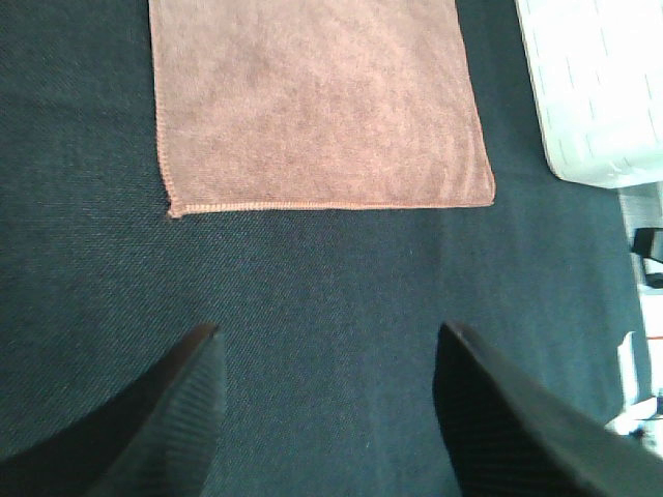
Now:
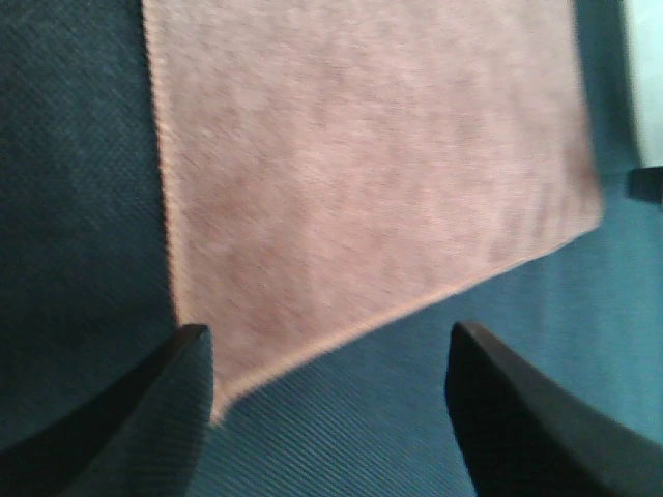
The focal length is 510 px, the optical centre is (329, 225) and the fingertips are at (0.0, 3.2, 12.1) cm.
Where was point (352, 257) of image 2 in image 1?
[271, 162]
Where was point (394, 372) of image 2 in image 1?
[300, 242]
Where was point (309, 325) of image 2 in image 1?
[240, 191]
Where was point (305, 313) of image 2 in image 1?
[237, 183]
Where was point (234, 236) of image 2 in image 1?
[194, 130]
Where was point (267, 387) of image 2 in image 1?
[212, 216]
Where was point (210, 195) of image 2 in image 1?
[181, 106]
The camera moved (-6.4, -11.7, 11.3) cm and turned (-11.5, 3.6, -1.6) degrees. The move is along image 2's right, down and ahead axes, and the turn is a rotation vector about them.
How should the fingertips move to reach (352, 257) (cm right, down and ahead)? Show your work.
Match in image 1: (271, 162)
Lens distortion: small
With the camera's turn undone = (271, 162) rotated by (11.5, -3.6, 1.6) degrees = (238, 51)
Parallax in y = 51 − 257 = -206 px
Pixels from centre = 51 − 225 = -174 px
Depth = (focal length × move down − pixels from centre × move ahead) / parallax = (510 × (-11.7) − (-174) × 11.3) / (-206) = (-5967 − (-1966.2)) / (-206) = -4000.8 / (-206) = 19.4 cm
Right of the camera = (x − centre x) × depth / focal length = (352 − 329) × 19.4 / 510 = 0.9 cm
Down from the camera = (y − centre y) × depth / focal length = (257 − 225) × 19.4 / 510 = 1.2 cm
Offset = (right, down, depth) − fingertips = (0.9, 1.2, 19.4) − (0.0, 3.2, 12.1) = (0.9, -2.0, 7.3) cm
Is that point where the fingertips would close? no
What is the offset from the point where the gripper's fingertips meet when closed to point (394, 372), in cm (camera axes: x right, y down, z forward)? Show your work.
Match in image 1: (300, 242)
Lens distortion: small
With the camera's turn undone = (300, 242) rotated by (11.5, -3.6, 1.6) degrees = (268, 137)
Parallax in y = 137 − 372 = -235 px
Pixels from centre = 137 − 225 = -88 px
Depth = (focal length × move down − pixels from centre × move ahead) / parallax = (510 × (-11.7) − (-88) × 11.3) / (-235) = (-5967 − (-994.4)) / (-235) = -4972.6 / (-235) = 21.2 cm
Right of the camera = (x − centre x) × depth / focal length = (394 − 329) × 21.2 / 510 = 2.7 cm
Down from the camera = (y − centre y) × depth / focal length = (372 − 225) × 21.2 / 510 = 6.1 cm
Offset = (right, down, depth) − fingertips = (2.7, 6.1, 21.2) − (0.0, 3.2, 12.1) = (2.7, 2.9, 9.1) cm
Is that point where the fingertips would close? no
